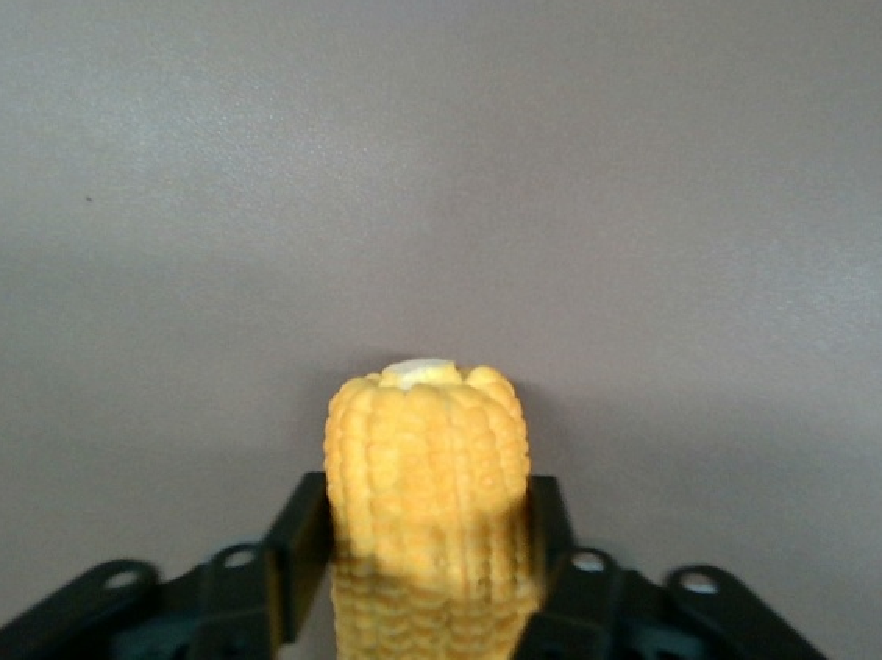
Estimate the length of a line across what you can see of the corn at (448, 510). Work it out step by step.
Physical size: about 4.6 cm
Endpoints: (332, 517), (524, 506)
Size in the image = sqrt((524 - 332)^2 + (517 - 506)^2) = 192 px
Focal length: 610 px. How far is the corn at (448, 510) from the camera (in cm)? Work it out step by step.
Depth = focal length * physical size / size in the image = 610 * 4.6 / 192 = 14.6 cm
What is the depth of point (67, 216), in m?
0.172
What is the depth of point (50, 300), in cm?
17.2
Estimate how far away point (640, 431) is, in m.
0.172
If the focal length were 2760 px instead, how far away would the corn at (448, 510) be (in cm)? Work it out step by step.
Depth = focal length * physical size / size in the image = 2760 * 4.6 / 192 = 66.1 cm
